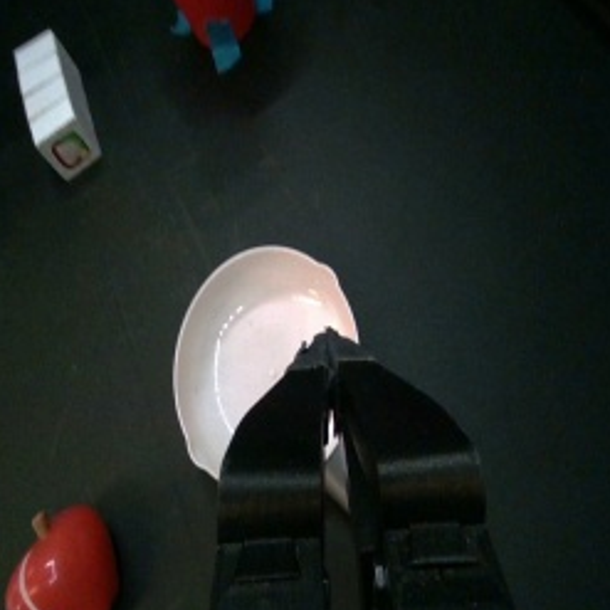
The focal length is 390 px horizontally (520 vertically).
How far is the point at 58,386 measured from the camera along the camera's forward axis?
0.960ft

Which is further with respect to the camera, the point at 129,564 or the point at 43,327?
the point at 43,327

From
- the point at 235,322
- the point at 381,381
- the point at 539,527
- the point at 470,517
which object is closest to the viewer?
the point at 470,517

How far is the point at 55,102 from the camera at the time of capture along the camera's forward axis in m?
0.333

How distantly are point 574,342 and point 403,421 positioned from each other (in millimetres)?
220

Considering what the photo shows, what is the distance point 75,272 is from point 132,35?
204mm

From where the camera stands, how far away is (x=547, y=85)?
0.304 meters

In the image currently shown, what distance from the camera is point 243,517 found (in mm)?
71

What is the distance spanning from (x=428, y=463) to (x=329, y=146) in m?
0.273

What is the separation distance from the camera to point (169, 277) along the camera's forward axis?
305 millimetres

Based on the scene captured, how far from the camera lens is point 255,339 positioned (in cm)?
27.0

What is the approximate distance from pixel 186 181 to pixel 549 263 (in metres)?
0.283

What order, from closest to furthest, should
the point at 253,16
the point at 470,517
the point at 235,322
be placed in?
1. the point at 470,517
2. the point at 235,322
3. the point at 253,16

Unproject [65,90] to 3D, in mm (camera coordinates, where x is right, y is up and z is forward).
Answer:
(-208, 140, 336)

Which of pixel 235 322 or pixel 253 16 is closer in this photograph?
pixel 235 322

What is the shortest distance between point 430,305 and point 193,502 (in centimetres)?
18.6

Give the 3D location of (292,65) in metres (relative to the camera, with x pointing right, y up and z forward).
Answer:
(-0.011, 0.163, 0.351)

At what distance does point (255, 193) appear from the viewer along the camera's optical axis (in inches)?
12.42

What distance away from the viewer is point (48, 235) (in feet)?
1.107

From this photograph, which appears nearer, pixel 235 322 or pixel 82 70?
pixel 235 322

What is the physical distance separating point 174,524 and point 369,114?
273 millimetres

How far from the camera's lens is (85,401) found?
0.285 metres

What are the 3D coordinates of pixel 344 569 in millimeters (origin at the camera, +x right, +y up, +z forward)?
(23, -116, 226)
